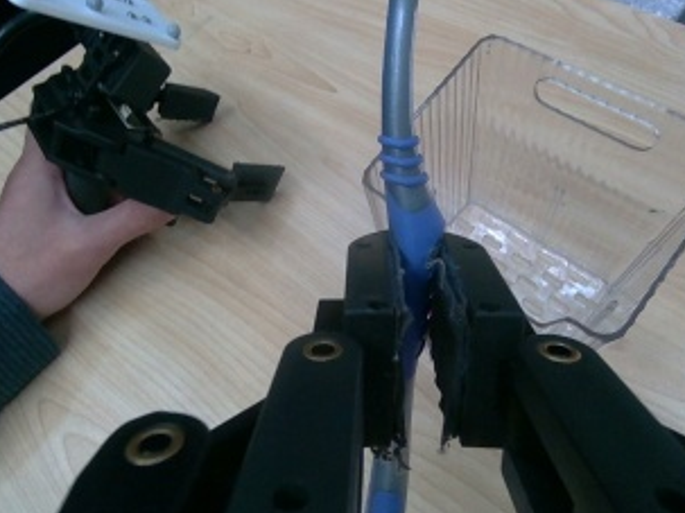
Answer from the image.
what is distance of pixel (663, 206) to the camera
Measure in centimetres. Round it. 20 centimetres
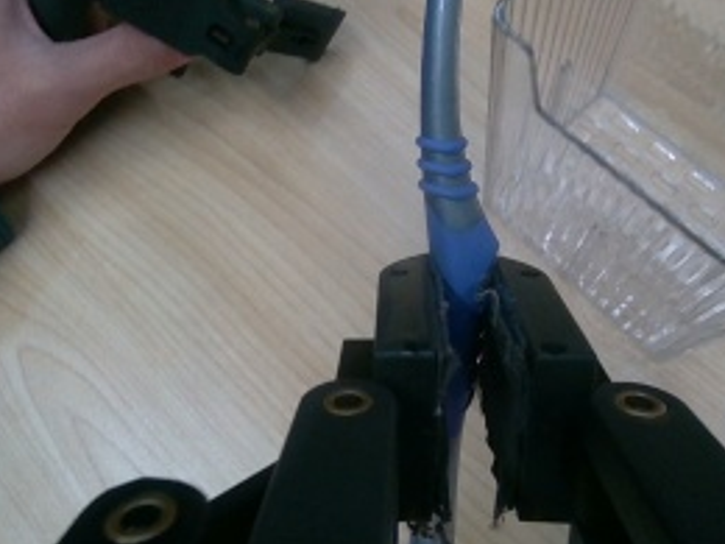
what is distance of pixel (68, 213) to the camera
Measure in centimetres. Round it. 27 centimetres
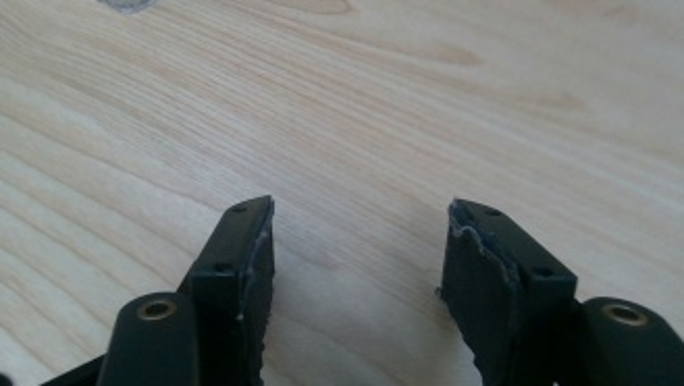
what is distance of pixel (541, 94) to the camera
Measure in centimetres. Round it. 16 centimetres
